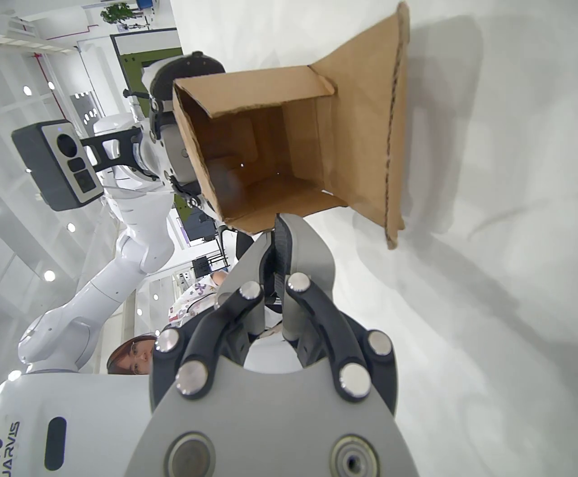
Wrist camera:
Q1. I need to know which of the spot at <388, 204> and the spot at <389, 327> is farther from the camera.
A1. spot at <389, 327>

Q2. Do you think the spot at <173, 413> or the spot at <140, 151> is closer to the camera?
A2. spot at <173, 413>

Q3. nearer the camera? the spot at <422, 23> or the spot at <115, 71>
A3. spot at <422, 23>

